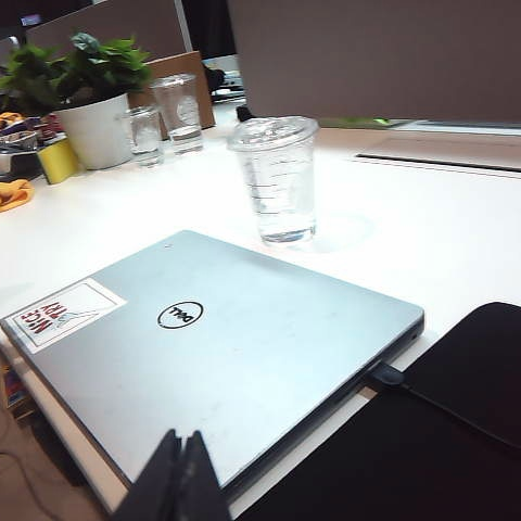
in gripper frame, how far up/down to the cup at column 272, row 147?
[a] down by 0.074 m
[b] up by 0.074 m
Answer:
[a] down by 0.074 m
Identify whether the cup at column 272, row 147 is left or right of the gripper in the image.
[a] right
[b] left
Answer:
[a] right
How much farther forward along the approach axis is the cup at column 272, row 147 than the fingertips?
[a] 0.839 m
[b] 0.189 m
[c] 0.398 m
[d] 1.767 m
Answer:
[c] 0.398 m
